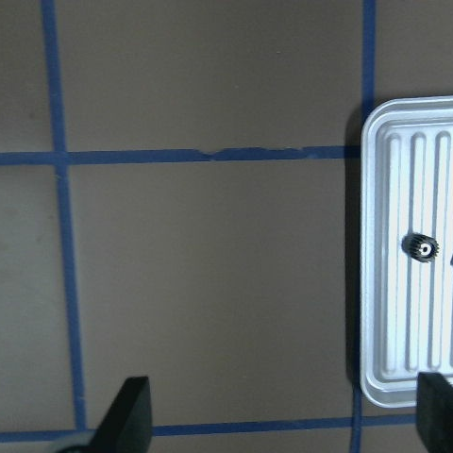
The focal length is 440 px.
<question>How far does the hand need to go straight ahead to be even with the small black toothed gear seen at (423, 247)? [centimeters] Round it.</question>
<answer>approximately 21 cm</answer>
